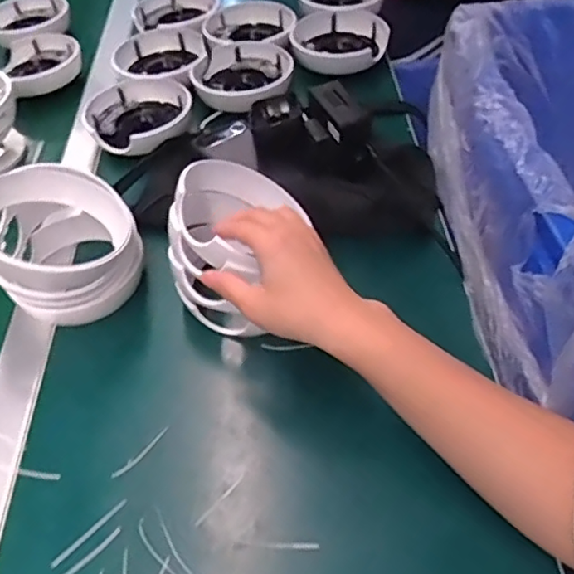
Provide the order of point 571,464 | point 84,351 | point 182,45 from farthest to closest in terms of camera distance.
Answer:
point 182,45
point 84,351
point 571,464

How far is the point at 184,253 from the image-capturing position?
16.93 inches

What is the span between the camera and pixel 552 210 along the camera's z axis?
38.3cm

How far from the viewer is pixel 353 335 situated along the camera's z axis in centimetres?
35.1

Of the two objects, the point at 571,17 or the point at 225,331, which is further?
the point at 571,17

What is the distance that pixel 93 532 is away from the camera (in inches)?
14.60

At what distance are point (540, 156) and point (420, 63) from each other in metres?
0.723

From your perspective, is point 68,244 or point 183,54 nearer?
point 68,244

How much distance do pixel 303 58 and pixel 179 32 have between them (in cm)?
17.0

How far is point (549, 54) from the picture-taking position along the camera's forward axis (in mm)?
605

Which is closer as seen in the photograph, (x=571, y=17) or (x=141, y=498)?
(x=141, y=498)

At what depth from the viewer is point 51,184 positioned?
473mm

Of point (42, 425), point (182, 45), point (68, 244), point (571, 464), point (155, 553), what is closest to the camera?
point (571, 464)

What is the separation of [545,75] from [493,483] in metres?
0.458

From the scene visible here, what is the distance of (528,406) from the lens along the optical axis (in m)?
0.346

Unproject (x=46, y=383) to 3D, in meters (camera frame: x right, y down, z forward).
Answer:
(-0.190, 0.076, 0.450)

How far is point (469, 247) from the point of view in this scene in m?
0.476

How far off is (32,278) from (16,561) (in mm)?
192

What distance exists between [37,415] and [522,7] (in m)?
0.581

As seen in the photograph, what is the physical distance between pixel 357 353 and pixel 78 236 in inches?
12.79

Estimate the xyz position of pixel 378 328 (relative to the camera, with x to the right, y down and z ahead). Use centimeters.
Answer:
(5.6, 2.6, 35.7)

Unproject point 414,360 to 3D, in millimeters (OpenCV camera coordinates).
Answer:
(76, 44, 349)

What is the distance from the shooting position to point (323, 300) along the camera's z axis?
356 millimetres
